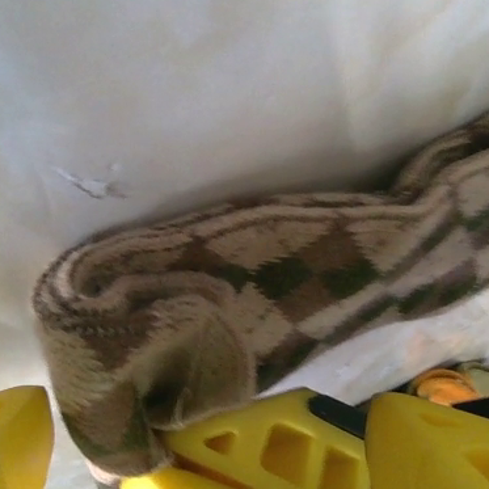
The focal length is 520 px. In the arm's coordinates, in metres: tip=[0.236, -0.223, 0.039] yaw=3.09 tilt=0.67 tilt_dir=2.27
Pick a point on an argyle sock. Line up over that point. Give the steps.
Argyle sock: at (320, 261)
Going straight down, the gripper lands at: (207, 410)
Offset right in the image ≈ 0.031 m
Offset up in the image ≈ 0.011 m
Image right, in the arm's axes = (cos(yaw), sin(yaw)) = (cos(3.09), sin(3.09)) = (-0.999, 0.052)
Image up, in the arm's axes = (-sin(yaw), cos(yaw)) = (-0.052, -0.999)
Move = offset right × image right + offset up × image up = 0.031 × (-0.999, 0.052) + 0.011 × (-0.052, -0.999) = (-0.032, -0.009) m
New position = tip + move = (0.236, -0.223) + (-0.032, -0.009) = (0.204, -0.232) m
Distance to move = √((-0.032)² + (-0.009)²) = 0.033 m
Lined up before moving (within 0.02 m)? 0.033 ≥ 0.02, so no
